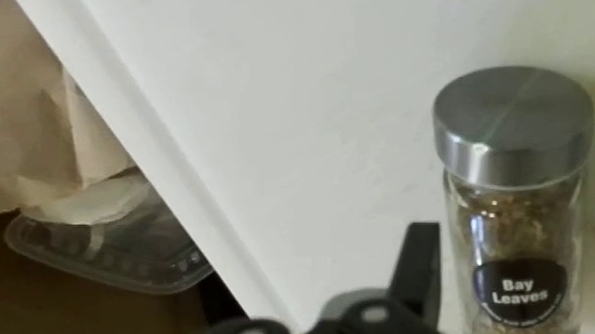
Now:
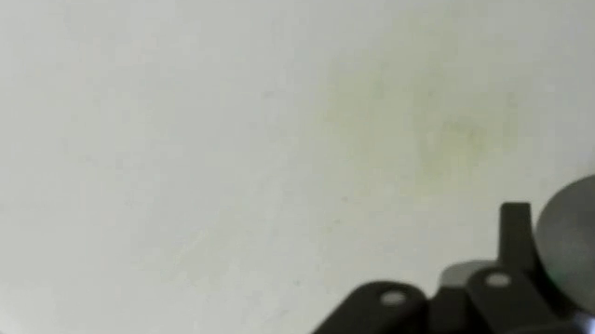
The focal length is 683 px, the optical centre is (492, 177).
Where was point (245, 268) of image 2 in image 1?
[390, 140]
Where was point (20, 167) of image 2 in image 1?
[236, 3]
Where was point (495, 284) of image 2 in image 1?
on the gripper
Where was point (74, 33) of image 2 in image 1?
out of view
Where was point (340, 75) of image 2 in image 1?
out of view
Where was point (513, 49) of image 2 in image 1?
out of view
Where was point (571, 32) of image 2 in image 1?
out of view
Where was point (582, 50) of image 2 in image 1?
out of view
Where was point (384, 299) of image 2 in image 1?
on the gripper
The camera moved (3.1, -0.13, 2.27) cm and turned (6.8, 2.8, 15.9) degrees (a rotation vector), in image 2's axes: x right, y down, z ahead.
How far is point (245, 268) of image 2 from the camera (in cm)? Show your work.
In image 1: (390, 140)
Lens distortion: small
Corrected for the turn = (390, 140) rotated by (-6.8, -2.8, -15.9) degrees = (361, 255)
Shift in x = 361 - 245 = 116 px
Pixels from centre = 361 - 492 = -131 px
Depth = (focal length × move right - pixels from centre × move ahead) / shift = (683 × 3.1 - (-131) × 2.27) / 116 = (2117.3 - (-297.37)) / 116 = 2414.67 / 116 = 20.8 cm
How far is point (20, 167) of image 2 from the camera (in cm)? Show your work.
In image 1: (236, 3)
Lens distortion: small
Corrected for the turn = (236, 3) rotated by (-6.8, -2.8, -15.9) degrees = (175, 164)
Shift in x = 175 - 20 = 155 px
Pixels from centre = 175 - 492 = -317 px
Depth = (focal length × move right - pixels from centre × move ahead) / shift = (683 × 3.1 - (-317) × 2.27) / 155 = (2117.3 - (-719.59)) / 155 = 2836.89 / 155 = 18.3 cm
